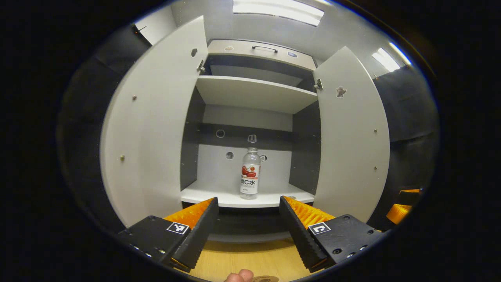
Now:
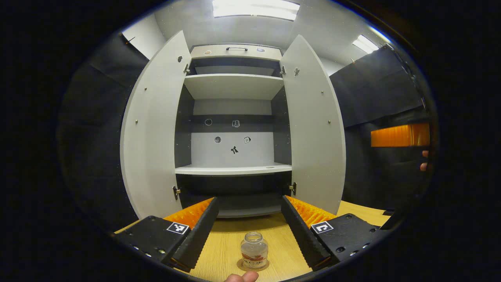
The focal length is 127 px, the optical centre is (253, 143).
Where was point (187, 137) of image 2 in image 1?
[194, 149]
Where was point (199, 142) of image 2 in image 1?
[207, 156]
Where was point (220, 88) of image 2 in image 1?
[240, 95]
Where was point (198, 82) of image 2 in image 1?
[213, 85]
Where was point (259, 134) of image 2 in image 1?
[277, 153]
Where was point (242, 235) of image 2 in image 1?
[250, 255]
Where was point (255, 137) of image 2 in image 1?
[273, 156]
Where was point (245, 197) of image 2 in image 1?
[254, 219]
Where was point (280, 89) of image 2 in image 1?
[309, 104]
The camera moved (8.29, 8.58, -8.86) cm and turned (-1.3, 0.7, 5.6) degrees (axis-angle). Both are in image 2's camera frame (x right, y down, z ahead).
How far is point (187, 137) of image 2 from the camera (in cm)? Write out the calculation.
Same point in image 1: (194, 149)
Lens distortion: too large to triangulate
Depth: about 59.5 cm
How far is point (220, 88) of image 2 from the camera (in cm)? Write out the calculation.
Same point in image 1: (240, 95)
Lens distortion: too large to triangulate
Depth: about 56.9 cm
